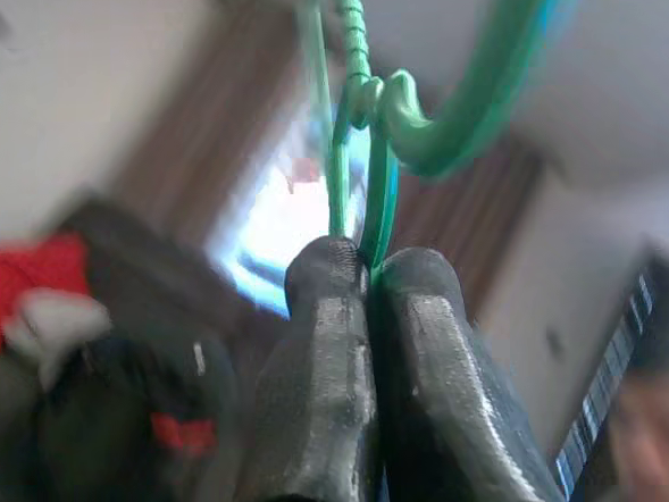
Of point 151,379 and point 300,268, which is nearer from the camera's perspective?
point 300,268

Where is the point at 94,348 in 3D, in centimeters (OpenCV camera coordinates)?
(-48.6, 19.7, 92.5)

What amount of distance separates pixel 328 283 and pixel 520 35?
51 mm

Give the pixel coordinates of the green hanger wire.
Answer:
(381, 209)

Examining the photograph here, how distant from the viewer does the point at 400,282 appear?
0.083 meters

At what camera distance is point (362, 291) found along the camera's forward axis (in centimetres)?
8.4

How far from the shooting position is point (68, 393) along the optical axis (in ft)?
2.887

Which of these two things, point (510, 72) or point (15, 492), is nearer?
point (510, 72)

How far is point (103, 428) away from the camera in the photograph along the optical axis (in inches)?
33.32

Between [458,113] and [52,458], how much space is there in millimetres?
1008

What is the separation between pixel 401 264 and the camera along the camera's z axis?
89 mm

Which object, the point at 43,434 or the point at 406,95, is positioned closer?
the point at 406,95

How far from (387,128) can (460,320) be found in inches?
1.40

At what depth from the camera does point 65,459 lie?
82.8 cm

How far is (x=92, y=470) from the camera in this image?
81.7 centimetres

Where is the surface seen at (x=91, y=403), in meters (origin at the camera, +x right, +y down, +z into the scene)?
(-0.463, 0.292, 0.868)

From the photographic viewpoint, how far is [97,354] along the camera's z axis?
91.4cm
